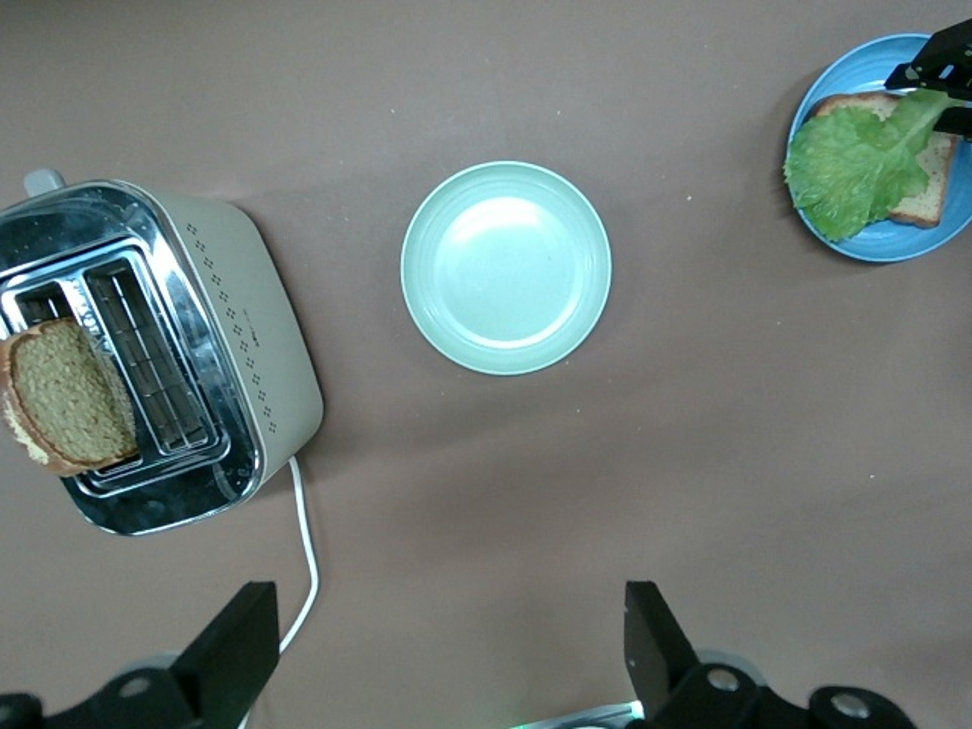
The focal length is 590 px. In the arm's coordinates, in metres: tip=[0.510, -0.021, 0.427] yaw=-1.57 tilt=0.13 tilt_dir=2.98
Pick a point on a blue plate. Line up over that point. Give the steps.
Blue plate: at (504, 251)
Where the gripper would land: (489, 340)
Gap right in the image ≈ 0.017 m
Gap up in the image ≈ 0.087 m
Image right, in the arm's axes = (cos(yaw), sin(yaw)) = (cos(-1.57), sin(-1.57)) = (0.001, -1.000)
Image up, in the arm's axes = (-sin(yaw), cos(yaw)) = (1.000, 0.001)
Move = gap right × image right + gap up × image up = 0.017 × (0.001, -1.000) + 0.087 × (1.000, 0.001) = (0.087, -0.017) m
New position = tip + move = (0.510, -0.021) + (0.087, -0.017) = (0.597, -0.038) m
Distance to move = √(0.087² + (-0.017)²) = 0.089 m
Already lined up (within 0.02 m)? 0.089 ≥ 0.02, so no
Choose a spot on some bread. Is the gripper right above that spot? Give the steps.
Bread: at (66, 406)
Where the gripper would land: (489, 340)
Gap right in the image ≈ -0.284 m
Gap up in the image ≈ -0.009 m
Image right, in the arm's axes = (cos(yaw), sin(yaw)) = (cos(-1.57), sin(-1.57)) = (0.001, -1.000)
Image up, in the arm's axes = (-sin(yaw), cos(yaw)) = (1.000, 0.001)
Move = gap right × image right + gap up × image up = -0.284 × (0.001, -1.000) + (-0.009) × (1.000, 0.001) = (-0.009, 0.284) m
New position = tip + move = (0.510, -0.021) + (-0.009, 0.284) = (0.501, 0.263) m
Distance to move = √((-0.009)² + 0.284²) = 0.284 m
Lined up (within 0.02 m)? 0.284 ≥ 0.02, so no
